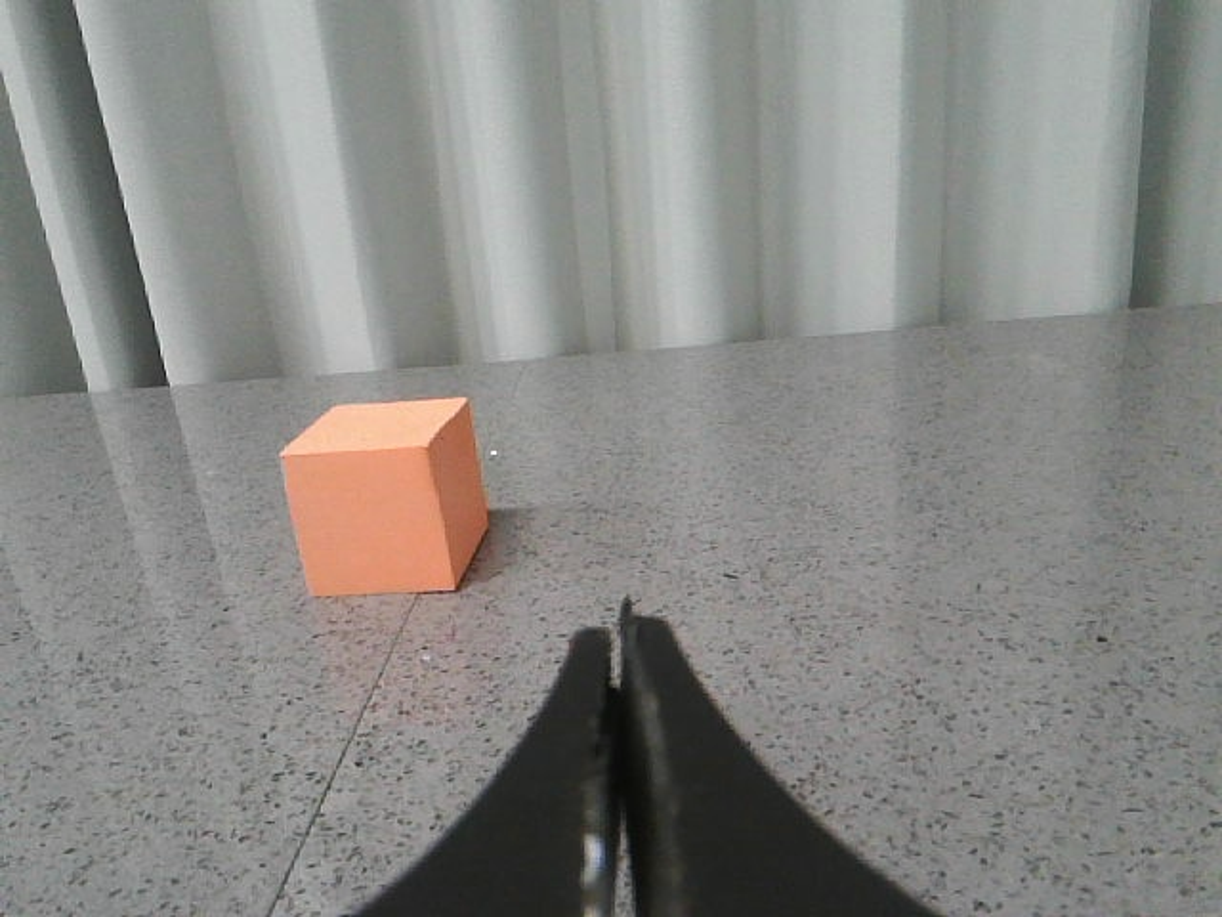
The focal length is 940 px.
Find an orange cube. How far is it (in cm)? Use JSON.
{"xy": [388, 505], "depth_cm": 36.3}
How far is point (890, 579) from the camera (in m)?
0.350
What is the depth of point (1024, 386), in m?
0.542
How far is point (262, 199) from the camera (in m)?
0.696
